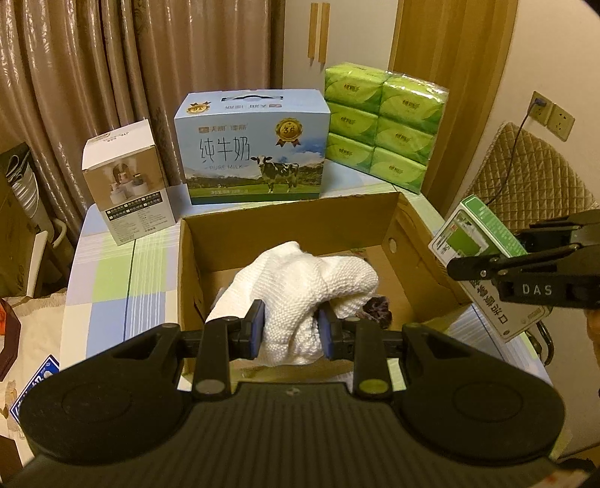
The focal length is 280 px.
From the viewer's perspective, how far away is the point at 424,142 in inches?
20.64

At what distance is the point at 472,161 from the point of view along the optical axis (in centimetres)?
88.6

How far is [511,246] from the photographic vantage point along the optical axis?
16.5 cm

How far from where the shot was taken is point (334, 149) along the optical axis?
0.665m

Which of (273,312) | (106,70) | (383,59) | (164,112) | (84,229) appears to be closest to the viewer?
(273,312)

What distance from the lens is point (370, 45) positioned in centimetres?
57.2

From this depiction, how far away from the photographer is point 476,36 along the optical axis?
503 mm

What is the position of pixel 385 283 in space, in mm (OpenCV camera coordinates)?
(158, 76, 456)

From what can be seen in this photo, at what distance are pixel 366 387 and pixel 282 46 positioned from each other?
56.82 inches

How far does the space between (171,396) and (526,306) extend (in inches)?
8.76

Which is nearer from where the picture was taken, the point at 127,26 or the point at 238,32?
the point at 127,26

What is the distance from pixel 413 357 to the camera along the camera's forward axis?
0.250ft

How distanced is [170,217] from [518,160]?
3.236 feet

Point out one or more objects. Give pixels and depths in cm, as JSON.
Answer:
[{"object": "cardboard box", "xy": [409, 225], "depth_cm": 40.3}, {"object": "white cloth", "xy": [300, 293], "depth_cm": 13.3}]

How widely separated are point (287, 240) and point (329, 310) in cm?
31.0

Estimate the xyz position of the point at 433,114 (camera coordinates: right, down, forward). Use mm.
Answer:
(279, -248, 466)

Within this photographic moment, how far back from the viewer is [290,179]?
0.546 metres

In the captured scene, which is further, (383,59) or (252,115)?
(383,59)
